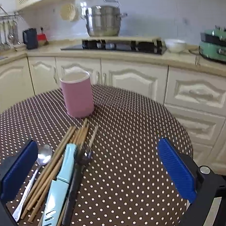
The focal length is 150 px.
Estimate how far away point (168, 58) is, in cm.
70.3
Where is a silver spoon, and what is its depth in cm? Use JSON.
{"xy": [44, 155], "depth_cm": 27.4}
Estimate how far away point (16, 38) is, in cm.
162.7
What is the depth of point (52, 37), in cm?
178.2
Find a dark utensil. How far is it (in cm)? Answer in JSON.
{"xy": [78, 176], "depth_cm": 23.1}
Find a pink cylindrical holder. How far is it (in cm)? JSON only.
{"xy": [77, 97], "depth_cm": 38.9}
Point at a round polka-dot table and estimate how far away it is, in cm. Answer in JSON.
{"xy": [133, 166], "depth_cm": 25.3}
